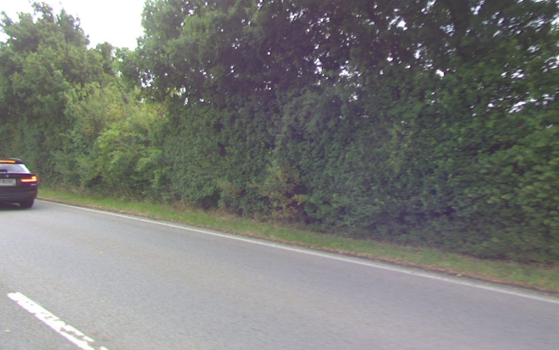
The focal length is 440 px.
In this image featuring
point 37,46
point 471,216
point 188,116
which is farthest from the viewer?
point 37,46

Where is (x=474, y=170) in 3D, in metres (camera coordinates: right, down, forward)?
(3.21, -0.07, 7.08)

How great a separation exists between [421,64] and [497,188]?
2.44 metres

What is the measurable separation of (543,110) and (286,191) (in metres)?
5.42

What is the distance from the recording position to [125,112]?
52.0ft

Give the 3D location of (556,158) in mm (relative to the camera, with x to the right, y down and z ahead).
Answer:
(3992, -230, 6117)

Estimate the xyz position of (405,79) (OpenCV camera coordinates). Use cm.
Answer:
(231, -170, 789)

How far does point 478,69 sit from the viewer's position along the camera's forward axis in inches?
264

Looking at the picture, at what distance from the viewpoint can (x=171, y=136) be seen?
1341 cm

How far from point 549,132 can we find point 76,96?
1648 cm

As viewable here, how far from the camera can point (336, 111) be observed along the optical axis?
8.96 m

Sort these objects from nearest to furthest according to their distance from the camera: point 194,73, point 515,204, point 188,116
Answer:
1. point 515,204
2. point 194,73
3. point 188,116

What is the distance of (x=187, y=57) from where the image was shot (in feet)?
38.9

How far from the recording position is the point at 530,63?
6527mm

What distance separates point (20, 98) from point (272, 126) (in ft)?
51.6

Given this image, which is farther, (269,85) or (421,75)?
(269,85)

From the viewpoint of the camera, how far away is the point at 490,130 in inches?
272

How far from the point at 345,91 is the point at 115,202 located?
896cm

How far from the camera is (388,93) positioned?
8.02m

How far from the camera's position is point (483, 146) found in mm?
7129

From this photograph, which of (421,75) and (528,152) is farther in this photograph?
(421,75)

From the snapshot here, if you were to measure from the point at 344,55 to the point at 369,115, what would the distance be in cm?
167
